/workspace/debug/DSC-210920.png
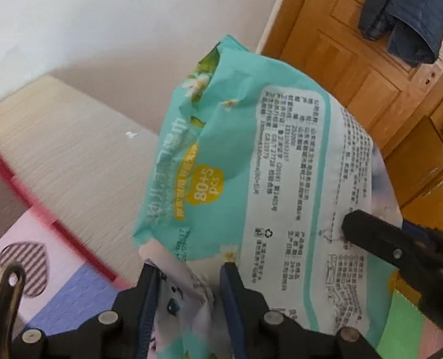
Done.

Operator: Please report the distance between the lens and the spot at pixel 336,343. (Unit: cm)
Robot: About 6.2 centimetres
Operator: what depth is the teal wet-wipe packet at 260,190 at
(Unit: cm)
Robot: About 12.5 centimetres
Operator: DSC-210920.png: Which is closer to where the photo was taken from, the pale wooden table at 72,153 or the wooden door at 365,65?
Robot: The pale wooden table
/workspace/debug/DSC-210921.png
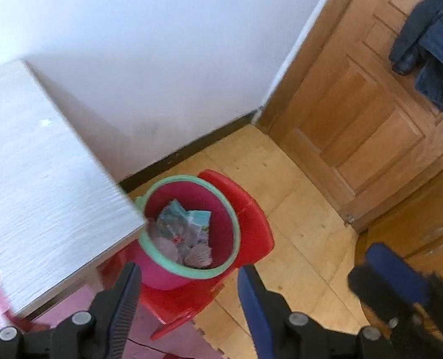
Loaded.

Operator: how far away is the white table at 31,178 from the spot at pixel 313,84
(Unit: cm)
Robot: About 135.7 centimetres
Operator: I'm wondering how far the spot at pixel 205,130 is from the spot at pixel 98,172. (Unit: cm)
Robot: About 100.4 centimetres
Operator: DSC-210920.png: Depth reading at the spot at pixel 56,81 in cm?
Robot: About 30.5 centimetres
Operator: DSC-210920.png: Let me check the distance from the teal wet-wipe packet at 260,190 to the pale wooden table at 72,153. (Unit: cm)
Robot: About 21.4 centimetres
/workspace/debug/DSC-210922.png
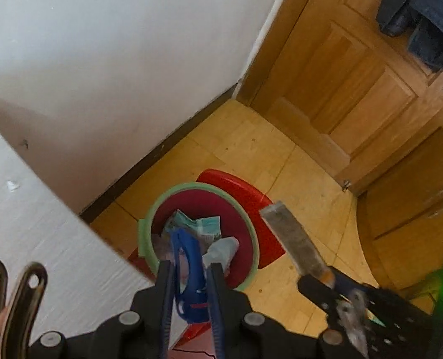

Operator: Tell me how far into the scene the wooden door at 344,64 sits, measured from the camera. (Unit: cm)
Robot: About 103.5 centimetres
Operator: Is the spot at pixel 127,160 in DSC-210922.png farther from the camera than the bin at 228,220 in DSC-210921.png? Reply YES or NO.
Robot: YES
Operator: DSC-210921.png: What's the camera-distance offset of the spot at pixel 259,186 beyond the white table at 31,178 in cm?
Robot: About 114.6 centimetres
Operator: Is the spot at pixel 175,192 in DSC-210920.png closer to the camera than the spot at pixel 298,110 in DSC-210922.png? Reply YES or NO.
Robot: YES
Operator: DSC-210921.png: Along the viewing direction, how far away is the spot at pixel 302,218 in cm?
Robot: About 134.6 centimetres
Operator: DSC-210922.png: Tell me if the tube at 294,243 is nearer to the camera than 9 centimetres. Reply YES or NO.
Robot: NO
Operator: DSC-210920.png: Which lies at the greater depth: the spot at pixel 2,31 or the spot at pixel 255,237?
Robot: The spot at pixel 2,31
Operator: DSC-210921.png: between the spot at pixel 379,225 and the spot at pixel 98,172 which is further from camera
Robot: The spot at pixel 379,225
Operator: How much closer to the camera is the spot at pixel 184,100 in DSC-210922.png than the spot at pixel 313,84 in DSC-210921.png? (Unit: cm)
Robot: 29.1 centimetres
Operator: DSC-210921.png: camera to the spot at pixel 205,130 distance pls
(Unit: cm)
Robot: About 122.2 centimetres
